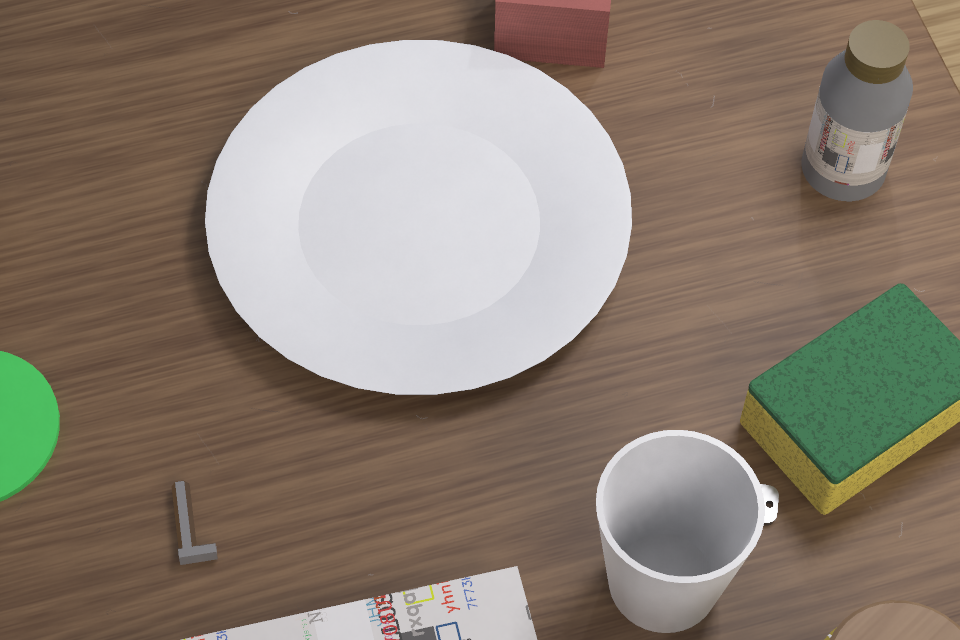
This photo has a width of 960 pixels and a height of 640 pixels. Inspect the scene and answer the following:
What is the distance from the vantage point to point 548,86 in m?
1.100

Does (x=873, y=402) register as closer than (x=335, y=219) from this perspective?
Yes

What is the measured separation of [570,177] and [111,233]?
0.799 feet

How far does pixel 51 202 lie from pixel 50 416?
13.1 centimetres

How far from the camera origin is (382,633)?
0.932 m

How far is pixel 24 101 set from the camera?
1111 millimetres

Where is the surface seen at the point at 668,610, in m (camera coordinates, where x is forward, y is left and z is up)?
(0.920, -0.085, -0.132)

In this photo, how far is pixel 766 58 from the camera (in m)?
1.132

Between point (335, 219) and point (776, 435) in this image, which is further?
point (335, 219)

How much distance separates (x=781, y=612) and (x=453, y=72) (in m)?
0.347

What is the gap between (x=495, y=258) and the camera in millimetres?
1057

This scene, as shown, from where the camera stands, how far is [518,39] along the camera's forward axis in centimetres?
111.3

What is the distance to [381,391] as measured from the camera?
1002mm

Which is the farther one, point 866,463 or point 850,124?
point 850,124

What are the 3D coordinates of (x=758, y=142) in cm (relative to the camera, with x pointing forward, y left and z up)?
(110.2, -15.1, 9.6)

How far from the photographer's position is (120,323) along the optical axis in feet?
3.410

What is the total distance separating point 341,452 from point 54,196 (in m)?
0.218
